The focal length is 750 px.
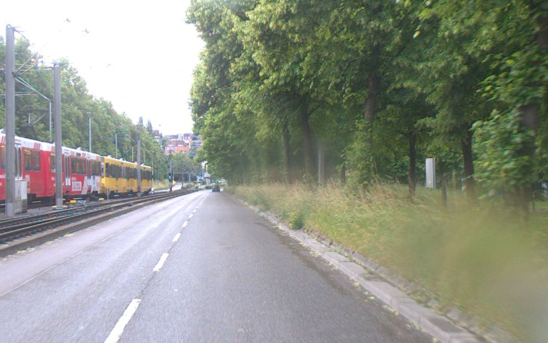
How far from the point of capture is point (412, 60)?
728 inches

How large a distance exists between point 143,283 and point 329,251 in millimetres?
4998

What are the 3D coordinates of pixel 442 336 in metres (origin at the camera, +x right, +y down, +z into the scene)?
(1.62, 1.51, 7.34)

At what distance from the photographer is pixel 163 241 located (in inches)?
718

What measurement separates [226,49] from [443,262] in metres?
19.5

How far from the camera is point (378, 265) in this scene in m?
11.9

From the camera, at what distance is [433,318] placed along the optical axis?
7.79 m

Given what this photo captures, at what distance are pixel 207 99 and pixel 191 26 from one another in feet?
37.0

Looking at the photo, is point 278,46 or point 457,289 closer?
point 457,289

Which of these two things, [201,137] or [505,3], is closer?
[505,3]

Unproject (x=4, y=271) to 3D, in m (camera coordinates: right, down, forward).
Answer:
(-4.40, 1.55, 12.05)

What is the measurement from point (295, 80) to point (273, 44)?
270 inches

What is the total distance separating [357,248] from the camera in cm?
1386

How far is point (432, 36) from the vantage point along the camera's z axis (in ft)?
61.6

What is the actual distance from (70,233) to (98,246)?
4362 millimetres

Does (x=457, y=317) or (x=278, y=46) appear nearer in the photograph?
(x=457, y=317)

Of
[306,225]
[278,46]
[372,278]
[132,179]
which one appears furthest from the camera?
[132,179]

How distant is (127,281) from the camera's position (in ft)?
36.4

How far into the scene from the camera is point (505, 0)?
9.72 meters

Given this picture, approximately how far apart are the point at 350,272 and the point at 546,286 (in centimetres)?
578

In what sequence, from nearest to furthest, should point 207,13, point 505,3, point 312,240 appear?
point 505,3 → point 312,240 → point 207,13

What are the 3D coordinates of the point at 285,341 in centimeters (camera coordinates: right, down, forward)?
(11, 153, 715)

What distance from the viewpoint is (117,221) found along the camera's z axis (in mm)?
26280
